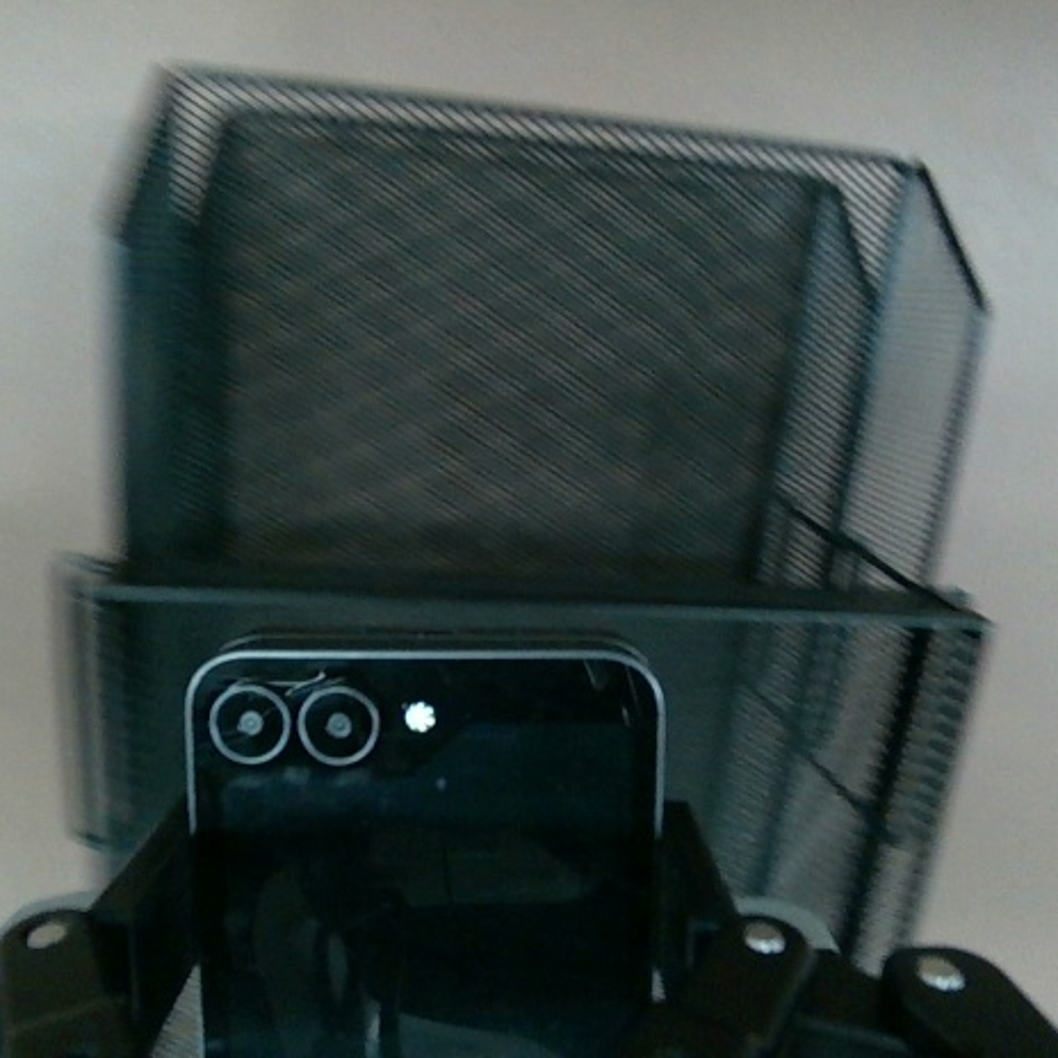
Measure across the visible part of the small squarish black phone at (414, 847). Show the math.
True size ≈ 7.4 cm
Edge pixels: (194, 847), (655, 847)
Size in the image = 655 − 194 = 461 px
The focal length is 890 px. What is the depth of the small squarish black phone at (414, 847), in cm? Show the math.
Distance from the camera = focal length × true size / size in the image = 890 × 7.4 / 461 = 14.3 cm
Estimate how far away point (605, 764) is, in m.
0.140
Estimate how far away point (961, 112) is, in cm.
35.8
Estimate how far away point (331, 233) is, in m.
0.340
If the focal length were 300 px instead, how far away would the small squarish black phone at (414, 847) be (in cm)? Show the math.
Distance from the camera = focal length × true size / size in the image = 300 × 7.4 / 461 = 4.8 cm
